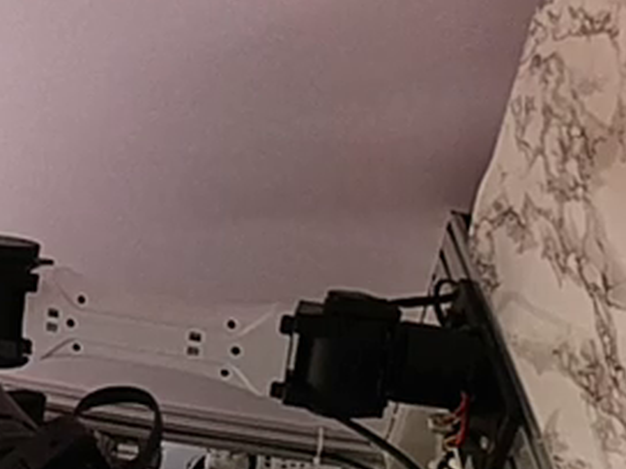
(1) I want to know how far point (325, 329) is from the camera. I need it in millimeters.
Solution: Around 539 mm.
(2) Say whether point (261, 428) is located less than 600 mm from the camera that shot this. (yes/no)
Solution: no
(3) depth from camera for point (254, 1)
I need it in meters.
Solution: Estimated at 0.679 m.
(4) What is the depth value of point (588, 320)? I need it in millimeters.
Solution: 421 mm or so.
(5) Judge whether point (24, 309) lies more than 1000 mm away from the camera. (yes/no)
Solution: no
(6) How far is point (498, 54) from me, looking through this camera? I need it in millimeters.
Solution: About 691 mm.
